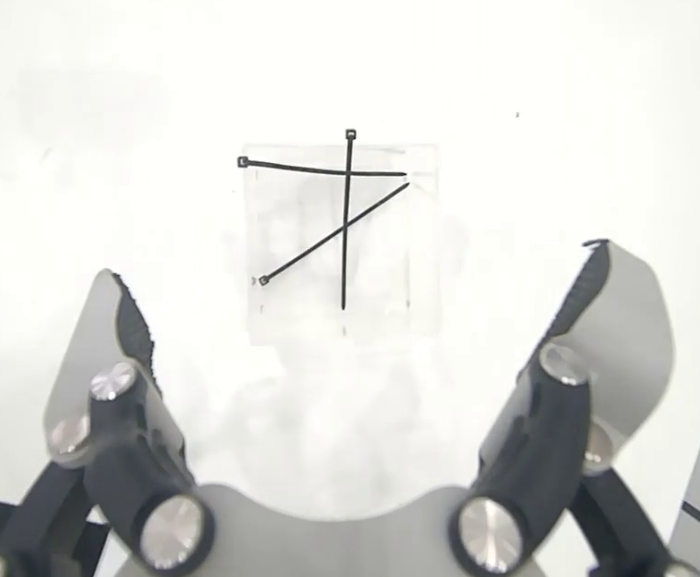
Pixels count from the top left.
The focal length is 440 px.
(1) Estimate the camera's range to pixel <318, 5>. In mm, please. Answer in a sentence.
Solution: In this image, the depth of pixel <318, 5> is roughly 212 millimetres.
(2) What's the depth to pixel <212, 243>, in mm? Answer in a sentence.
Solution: Looking through the camera, pixel <212, 243> is about 219 millimetres away.
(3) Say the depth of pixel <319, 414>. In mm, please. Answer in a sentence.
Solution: In this image, the depth of pixel <319, 414> is roughly 237 millimetres.
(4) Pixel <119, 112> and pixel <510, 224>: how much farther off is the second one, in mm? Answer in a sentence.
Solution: How much farther pixel <510, 224> is than pixel <119, 112> from the camera: 33 millimetres.
